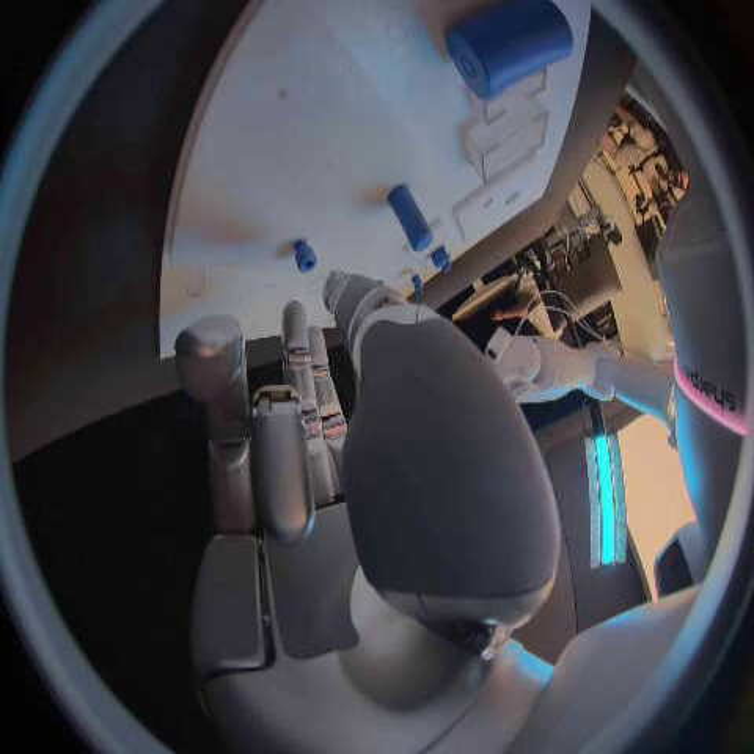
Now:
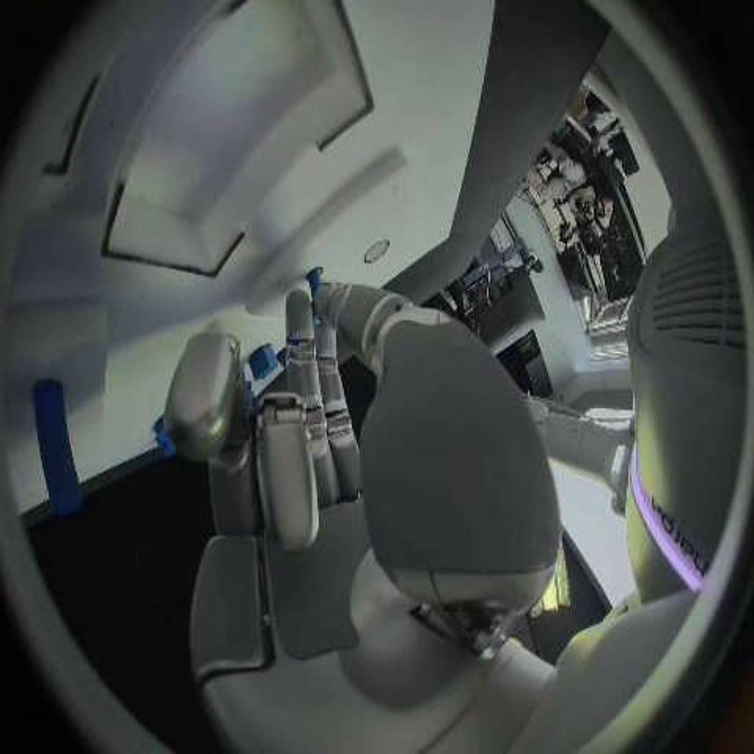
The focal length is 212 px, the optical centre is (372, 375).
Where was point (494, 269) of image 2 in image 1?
[572, 234]
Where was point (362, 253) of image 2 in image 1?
[506, 198]
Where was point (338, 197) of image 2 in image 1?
[510, 167]
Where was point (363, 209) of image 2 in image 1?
[516, 174]
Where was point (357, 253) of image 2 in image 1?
[504, 197]
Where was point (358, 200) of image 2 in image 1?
[517, 170]
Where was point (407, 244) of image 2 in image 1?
[523, 197]
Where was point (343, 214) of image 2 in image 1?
[511, 175]
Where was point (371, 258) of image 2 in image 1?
[507, 202]
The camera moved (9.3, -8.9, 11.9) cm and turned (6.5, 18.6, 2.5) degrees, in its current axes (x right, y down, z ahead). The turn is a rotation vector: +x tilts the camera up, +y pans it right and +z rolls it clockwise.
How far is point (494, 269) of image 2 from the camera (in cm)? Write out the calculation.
In image 1: (572, 234)
Lens distortion: too large to triangulate
Depth ≈ 120.5 cm
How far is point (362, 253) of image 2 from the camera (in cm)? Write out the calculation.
In image 1: (506, 198)
Lens distortion: too large to triangulate
Depth ≈ 14.3 cm
